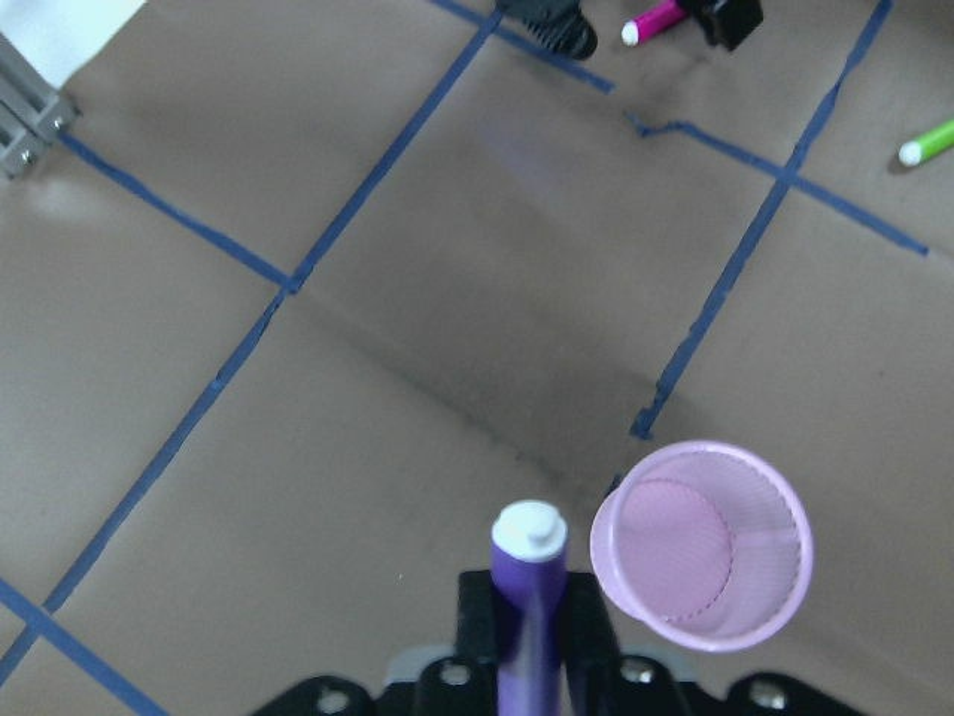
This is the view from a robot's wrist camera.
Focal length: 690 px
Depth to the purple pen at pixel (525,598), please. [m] 0.144 m
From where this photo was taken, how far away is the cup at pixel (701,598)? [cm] 38.3 cm
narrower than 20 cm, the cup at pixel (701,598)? yes
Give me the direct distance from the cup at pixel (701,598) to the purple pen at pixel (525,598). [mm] 277 mm
